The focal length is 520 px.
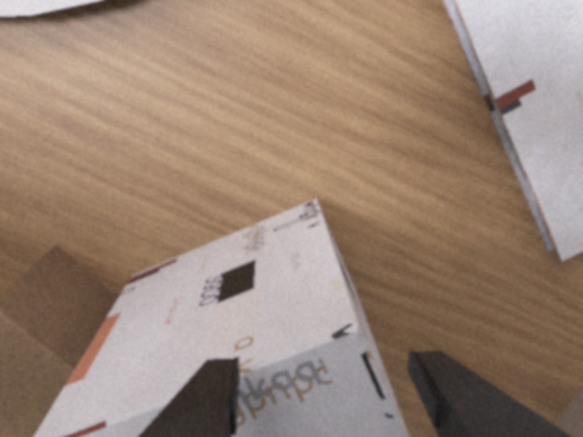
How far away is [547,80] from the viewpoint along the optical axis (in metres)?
0.17

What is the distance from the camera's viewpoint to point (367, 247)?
0.20 meters

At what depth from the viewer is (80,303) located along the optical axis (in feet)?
0.58

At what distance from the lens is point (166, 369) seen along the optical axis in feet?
0.38

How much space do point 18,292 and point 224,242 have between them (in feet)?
0.22

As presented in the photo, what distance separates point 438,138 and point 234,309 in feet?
0.33

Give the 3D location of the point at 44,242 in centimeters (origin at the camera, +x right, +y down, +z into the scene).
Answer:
(-9.3, 0.9, 19.1)

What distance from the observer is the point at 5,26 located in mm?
168

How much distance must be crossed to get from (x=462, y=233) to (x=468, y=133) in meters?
0.04

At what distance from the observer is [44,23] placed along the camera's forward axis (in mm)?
168

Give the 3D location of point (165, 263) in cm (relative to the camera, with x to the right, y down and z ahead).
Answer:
(-4.8, 1.7, 19.2)

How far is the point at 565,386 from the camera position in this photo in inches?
8.67

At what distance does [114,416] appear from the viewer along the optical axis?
107 millimetres
